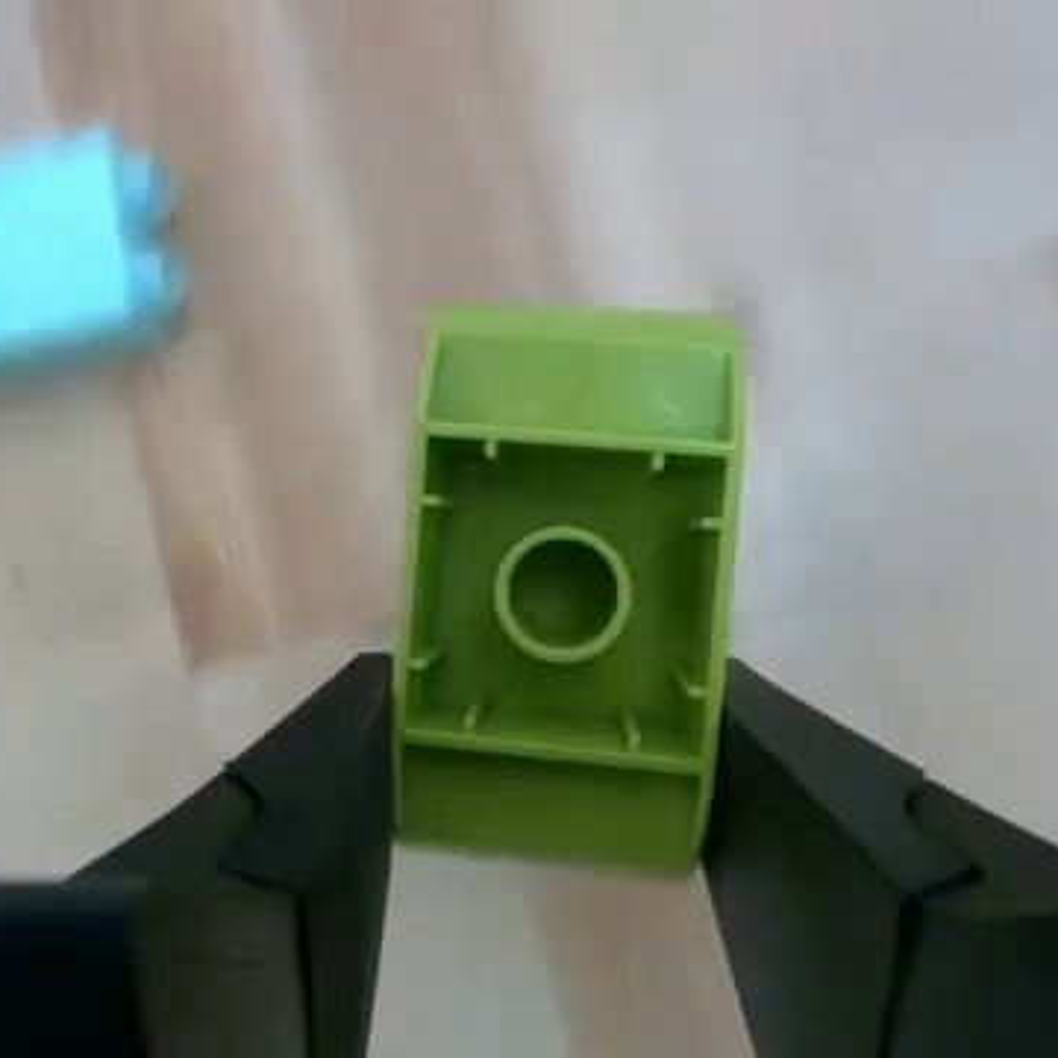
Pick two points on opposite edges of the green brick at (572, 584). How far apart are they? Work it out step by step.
Actual size ≈ 3.1 cm
Edges: (408, 571), (730, 598)
Size in pixels = √((730 − 408)² + (598 − 571)²) = 323 px
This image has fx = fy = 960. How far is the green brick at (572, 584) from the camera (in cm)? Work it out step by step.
Distance from the camera = focal length × actual size / size in pixels = 960 × 3.1 / 323 = 9.2 cm
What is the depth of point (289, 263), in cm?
16.2
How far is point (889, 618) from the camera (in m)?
0.147
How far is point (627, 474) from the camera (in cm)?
9.4
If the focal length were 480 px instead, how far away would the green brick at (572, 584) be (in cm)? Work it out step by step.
Distance from the camera = focal length × actual size / size in pixels = 480 × 3.1 / 323 = 4.6 cm
